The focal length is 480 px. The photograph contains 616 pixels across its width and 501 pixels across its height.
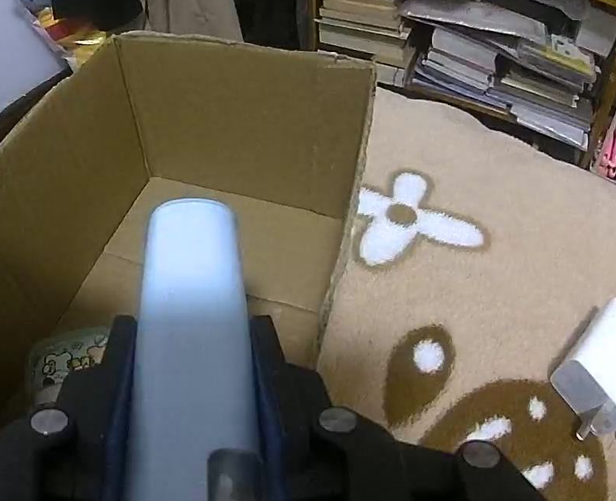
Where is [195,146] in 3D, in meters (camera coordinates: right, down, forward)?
(-0.068, -0.063, 0.280)

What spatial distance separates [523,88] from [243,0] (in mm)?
657

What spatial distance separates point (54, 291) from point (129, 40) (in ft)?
0.474

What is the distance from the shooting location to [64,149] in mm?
210

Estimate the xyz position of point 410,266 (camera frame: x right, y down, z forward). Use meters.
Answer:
(0.062, 0.010, 0.284)

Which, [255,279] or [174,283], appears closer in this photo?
[174,283]

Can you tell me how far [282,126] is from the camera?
0.253 meters

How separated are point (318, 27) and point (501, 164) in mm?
760

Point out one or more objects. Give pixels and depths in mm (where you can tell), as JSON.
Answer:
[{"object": "rug", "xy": [464, 313], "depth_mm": 264}, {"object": "box", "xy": [256, 111], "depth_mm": 248}, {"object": "white charger plug", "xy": [604, 367]}, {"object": "long light-blue power bank", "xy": [188, 281], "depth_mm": 117}, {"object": "earbud case", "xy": [69, 359]}, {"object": "crowded shelf", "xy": [464, 1], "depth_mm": 875}]

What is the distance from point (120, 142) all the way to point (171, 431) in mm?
214

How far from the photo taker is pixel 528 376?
0.242 meters

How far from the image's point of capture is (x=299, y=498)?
72mm

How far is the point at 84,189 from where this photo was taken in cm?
23.5

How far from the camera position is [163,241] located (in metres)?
0.127

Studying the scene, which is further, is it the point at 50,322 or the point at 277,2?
the point at 277,2

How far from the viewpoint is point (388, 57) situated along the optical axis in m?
0.971

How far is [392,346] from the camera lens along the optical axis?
0.817ft

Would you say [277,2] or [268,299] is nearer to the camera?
[268,299]
